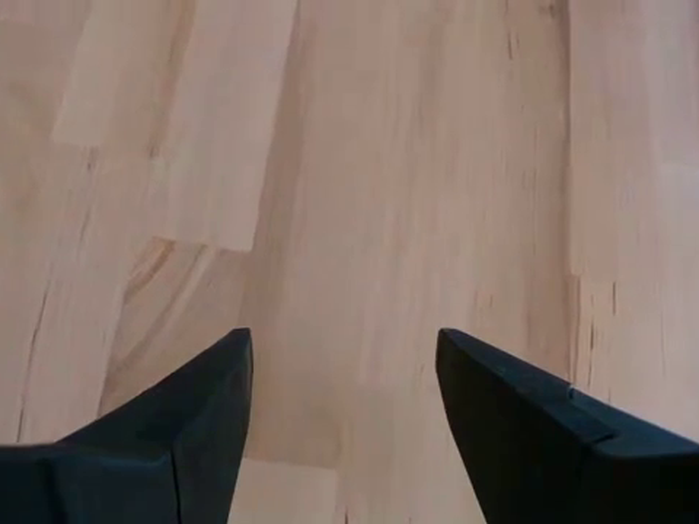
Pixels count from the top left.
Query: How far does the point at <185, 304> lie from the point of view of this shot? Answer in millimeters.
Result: Its depth is about 181 millimeters.
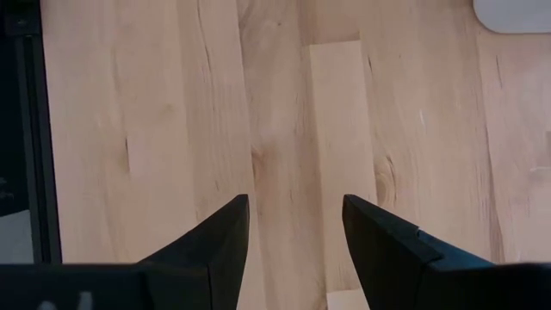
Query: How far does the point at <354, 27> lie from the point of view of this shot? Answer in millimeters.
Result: Its depth is about 215 millimeters.
